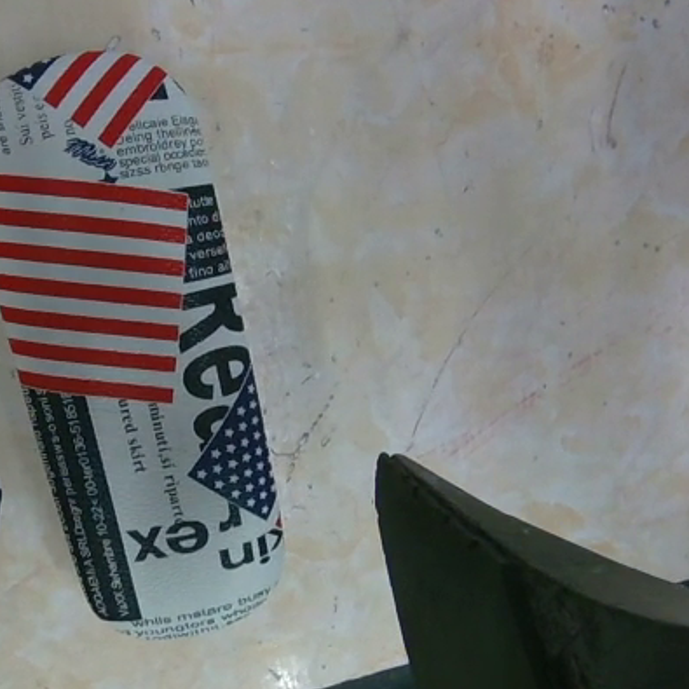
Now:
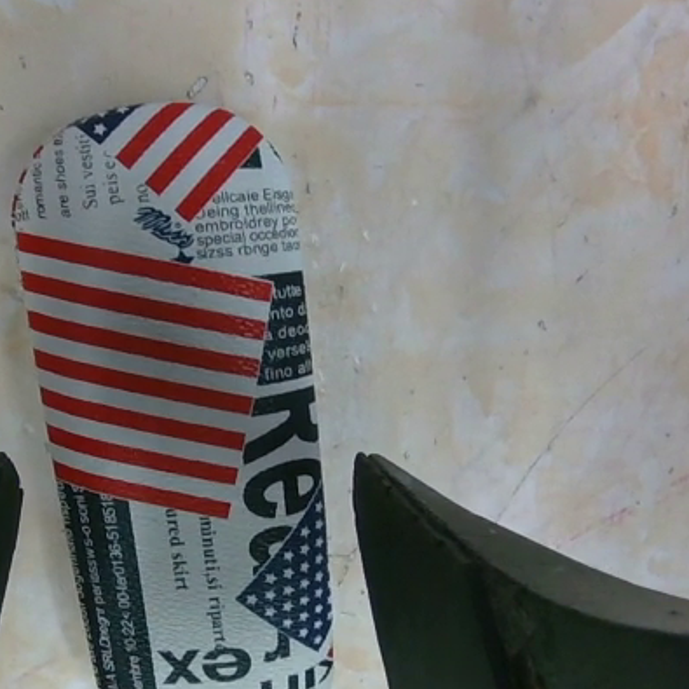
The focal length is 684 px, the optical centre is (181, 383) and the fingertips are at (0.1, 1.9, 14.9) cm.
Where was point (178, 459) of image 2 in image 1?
[123, 355]
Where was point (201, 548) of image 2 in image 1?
[152, 432]
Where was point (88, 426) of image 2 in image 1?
[44, 334]
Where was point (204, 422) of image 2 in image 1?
[142, 320]
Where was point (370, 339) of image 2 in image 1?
[289, 255]
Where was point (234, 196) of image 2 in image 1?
[147, 123]
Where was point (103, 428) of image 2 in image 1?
[57, 334]
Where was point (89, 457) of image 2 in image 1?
[48, 361]
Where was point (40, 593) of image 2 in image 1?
[21, 509]
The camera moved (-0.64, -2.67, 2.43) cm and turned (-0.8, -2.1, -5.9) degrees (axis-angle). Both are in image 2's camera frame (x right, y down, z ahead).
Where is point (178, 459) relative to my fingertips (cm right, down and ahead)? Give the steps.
Match in image 1: (123, 355)
Lens distortion: small
Without the rotation = (123, 355) rotated by (0.8, 2.1, 5.9) degrees = (152, 341)
Disparity in y = 341 - 459 = -118 px
Pixels from centre = 341 - 383 = -42 px
Depth = (focal length * move down - pixels from centre * move ahead) / disparity = (684 * (-2.67) - (-42) * 2.43) / (-118) = (-1826.28 - (-102.06)) / (-118) = -1724.22 / (-118) = 14.6 cm
Right of the camera = (x - centre x) * depth / focal length = (178 - 181) * 14.6 / 684 = -0.1 cm
Down from the camera = (y - centre y) * depth / focal length = (459 - 383) * 14.6 / 684 = 1.6 cm
Offset = (right, down, depth) - fingertips = (-0.1, 1.6, 14.6) - (0.1, 1.9, 14.9) = (-0.2, -0.3, -0.3) cm
Between the fingers? yes
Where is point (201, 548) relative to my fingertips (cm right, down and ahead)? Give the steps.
Match in image 1: (152, 432)
Lens distortion: small
Without the rotation = (152, 432) rotated by (0.8, 2.1, 5.9) degrees = (173, 420)
Disparity in y = 420 - 548 = -128 px
Pixels from centre = 420 - 383 = 37 px
Depth = (focal length * move down - pixels from centre * move ahead) / disparity = (684 * (-2.67) - 37 * 2.43) / (-128) = (-1826.28 - 89.91) / (-128) = -1916.19 / (-128) = 15.0 cm
Right of the camera = (x - centre x) * depth / focal length = (201 - 181) * 15.0 / 684 = 0.4 cm
Down from the camera = (y - centre y) * depth / focal length = (548 - 383) * 15.0 / 684 = 3.6 cm
Offset = (right, down, depth) - fingertips = (0.4, 3.6, 15.0) - (0.1, 1.9, 14.9) = (0.3, 1.7, 0.1) cm
Between the fingers? maybe
